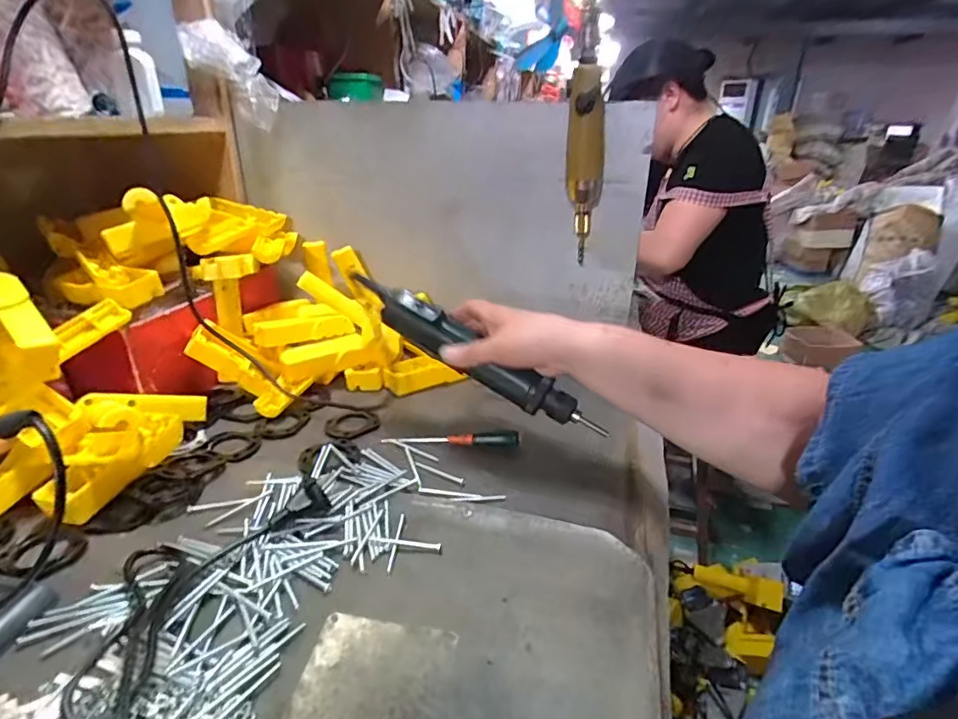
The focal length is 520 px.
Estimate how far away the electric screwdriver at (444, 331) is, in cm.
50.6
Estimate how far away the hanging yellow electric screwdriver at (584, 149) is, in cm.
59.2
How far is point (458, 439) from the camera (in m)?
0.531
